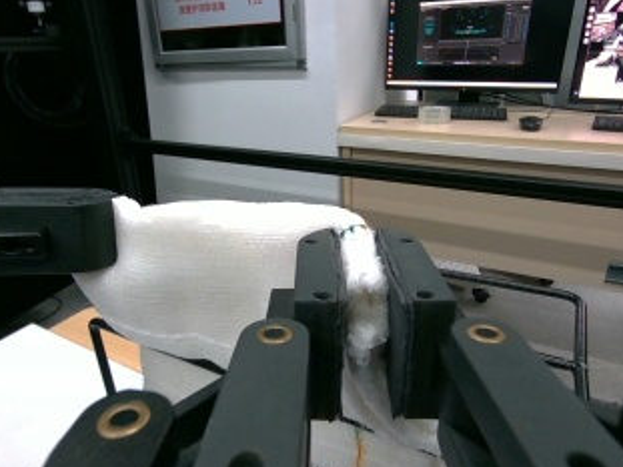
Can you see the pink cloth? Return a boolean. false
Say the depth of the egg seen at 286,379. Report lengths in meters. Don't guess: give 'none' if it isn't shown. none
